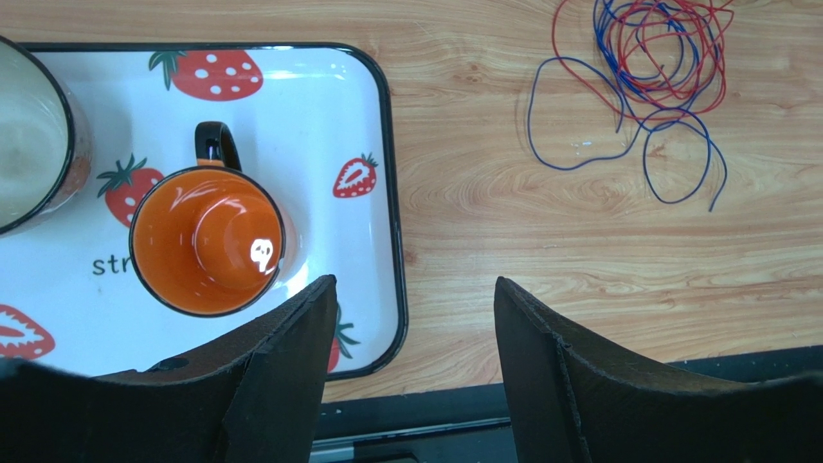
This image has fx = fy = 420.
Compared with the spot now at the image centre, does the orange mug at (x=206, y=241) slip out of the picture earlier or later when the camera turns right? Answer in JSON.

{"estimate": "earlier"}

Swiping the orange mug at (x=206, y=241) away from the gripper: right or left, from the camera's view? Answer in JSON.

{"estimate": "left"}

